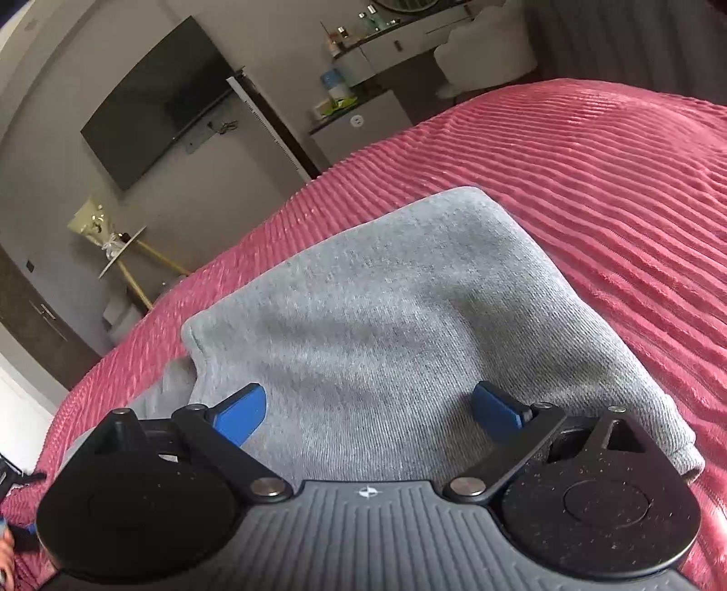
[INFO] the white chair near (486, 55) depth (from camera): 38.8 inches.
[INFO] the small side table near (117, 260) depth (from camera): 57.4 inches.
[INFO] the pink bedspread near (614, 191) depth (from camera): 8.0 inches.
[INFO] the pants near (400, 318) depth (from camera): 7.7 inches.
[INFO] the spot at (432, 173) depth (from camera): 15.1 inches.
